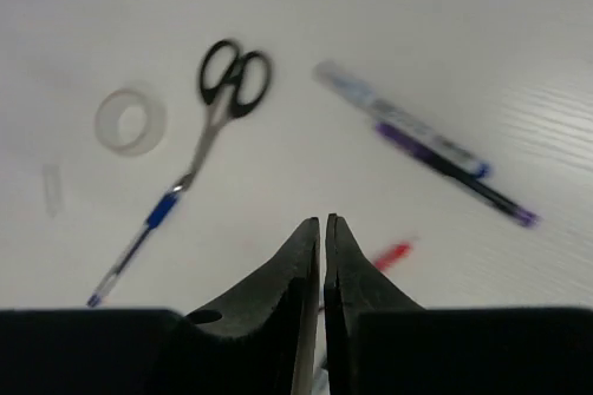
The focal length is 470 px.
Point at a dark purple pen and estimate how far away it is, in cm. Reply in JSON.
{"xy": [415, 149], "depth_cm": 30.2}
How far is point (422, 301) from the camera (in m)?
0.29
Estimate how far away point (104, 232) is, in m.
0.36
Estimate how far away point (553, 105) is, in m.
0.28
